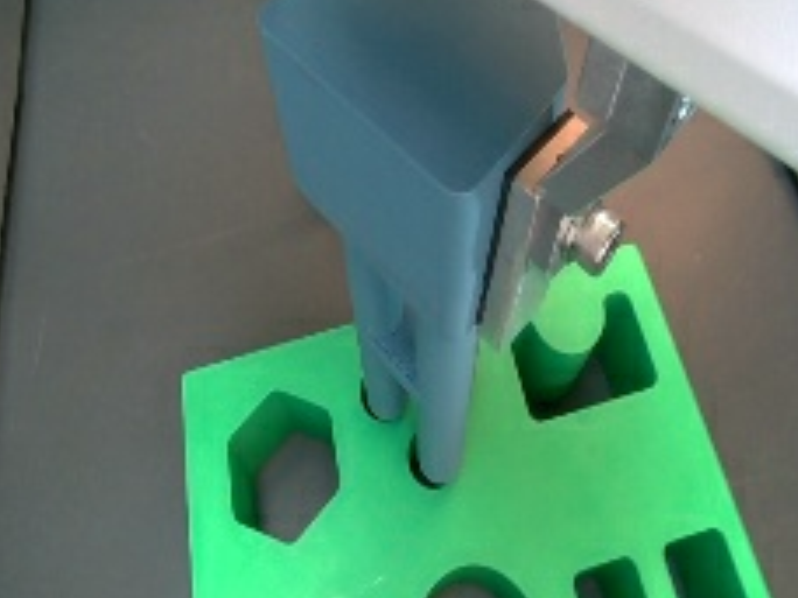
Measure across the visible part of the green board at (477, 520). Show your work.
True span ~ 23.2 cm
Endpoints: (190, 536), (732, 506)
Span in the image = sqrt((732 - 190)**2 + (536 - 506)**2) = 543 px
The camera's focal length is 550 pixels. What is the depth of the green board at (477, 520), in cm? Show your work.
Depth = focal length * true span / span in the image = 550 * 23.2 / 543 = 23.5 cm
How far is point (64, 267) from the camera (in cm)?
34.5
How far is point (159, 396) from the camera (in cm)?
31.3
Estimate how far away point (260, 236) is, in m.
0.346
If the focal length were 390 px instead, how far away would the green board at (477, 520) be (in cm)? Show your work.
Depth = focal length * true span / span in the image = 390 * 23.2 / 543 = 16.7 cm
